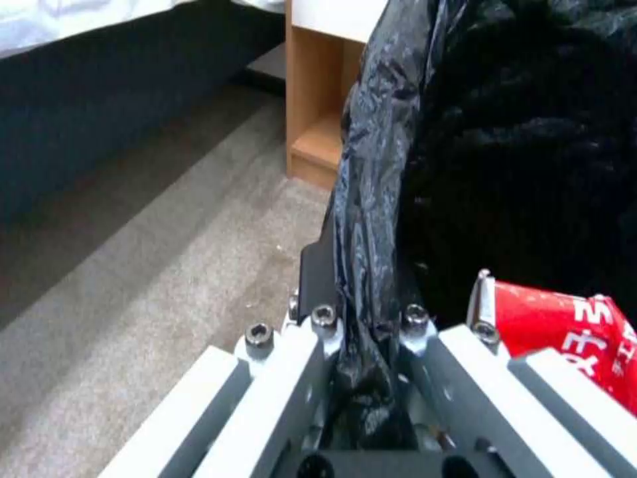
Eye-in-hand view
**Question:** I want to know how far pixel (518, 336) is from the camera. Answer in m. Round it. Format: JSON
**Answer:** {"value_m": 0.12}

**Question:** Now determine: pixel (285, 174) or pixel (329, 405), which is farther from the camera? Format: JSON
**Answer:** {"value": "pixel (285, 174)"}

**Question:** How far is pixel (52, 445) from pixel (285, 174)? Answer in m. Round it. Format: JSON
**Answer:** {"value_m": 0.58}

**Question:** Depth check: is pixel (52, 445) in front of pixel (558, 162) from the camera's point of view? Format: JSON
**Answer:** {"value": false}

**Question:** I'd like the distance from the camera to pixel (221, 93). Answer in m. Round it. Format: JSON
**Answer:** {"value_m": 1.09}

